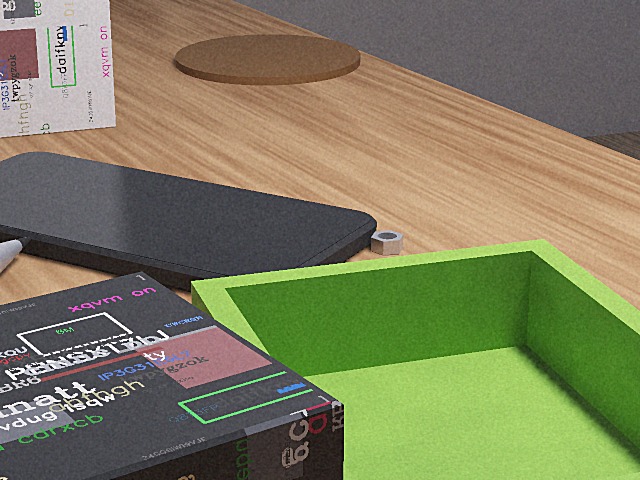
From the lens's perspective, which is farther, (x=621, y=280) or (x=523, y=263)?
(x=621, y=280)

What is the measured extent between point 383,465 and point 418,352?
0.058 metres

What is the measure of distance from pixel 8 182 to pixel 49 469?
0.332 m

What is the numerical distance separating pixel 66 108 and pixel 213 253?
17.8 centimetres

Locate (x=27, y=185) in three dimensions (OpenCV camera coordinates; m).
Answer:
(-0.105, -0.019, 0.511)

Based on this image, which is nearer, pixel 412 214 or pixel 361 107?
pixel 412 214

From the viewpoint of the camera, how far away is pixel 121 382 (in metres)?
0.220

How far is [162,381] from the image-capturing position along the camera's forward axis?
0.221m

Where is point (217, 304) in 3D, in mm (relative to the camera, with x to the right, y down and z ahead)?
(-25, 16, 352)

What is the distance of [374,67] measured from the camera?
0.710 meters

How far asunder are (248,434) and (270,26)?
611 millimetres

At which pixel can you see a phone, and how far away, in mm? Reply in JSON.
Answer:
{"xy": [166, 222], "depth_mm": 475}

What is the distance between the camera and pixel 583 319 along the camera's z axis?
0.362 meters

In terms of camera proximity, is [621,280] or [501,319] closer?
[501,319]

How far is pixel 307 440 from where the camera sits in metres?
0.213

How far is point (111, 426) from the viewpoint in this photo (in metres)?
0.207

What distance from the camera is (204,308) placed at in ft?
1.161

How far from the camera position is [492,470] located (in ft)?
1.090
